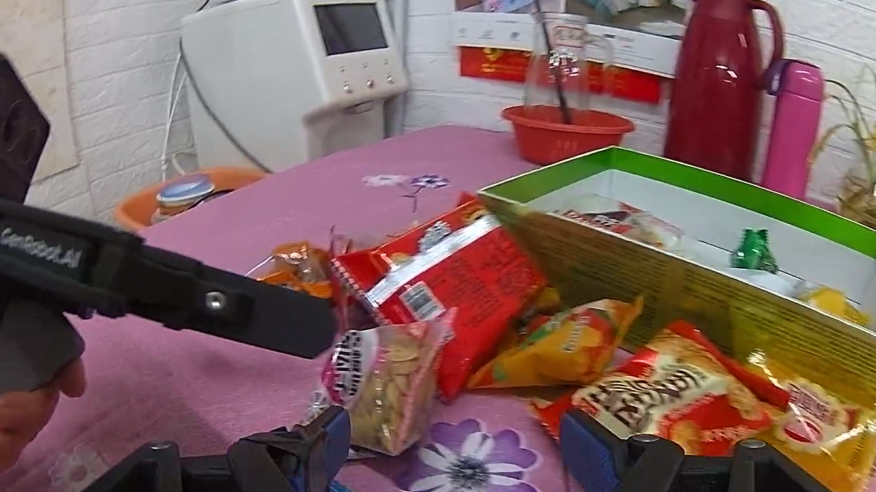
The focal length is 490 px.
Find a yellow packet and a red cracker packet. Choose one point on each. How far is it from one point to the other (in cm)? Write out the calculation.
Yellow packet: pixel (572, 349), depth ~ 21.4 cm
Red cracker packet: pixel (474, 273), depth ~ 26.4 cm
Gap across the image ~ 5.6 cm
Depth gap = 26.4 - 21.4 = 5.0 cm
Distance = sqrt(gap across the image**2 + depth gap**2) = sqrt(5.6**2 + 5.0**2) = 7.5 cm
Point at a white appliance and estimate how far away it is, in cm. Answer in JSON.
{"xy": [292, 75], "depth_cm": 71.1}
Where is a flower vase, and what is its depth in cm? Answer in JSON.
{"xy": [870, 199], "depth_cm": 44.6}
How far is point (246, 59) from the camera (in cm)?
74.7
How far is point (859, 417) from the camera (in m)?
0.16
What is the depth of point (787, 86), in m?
0.43
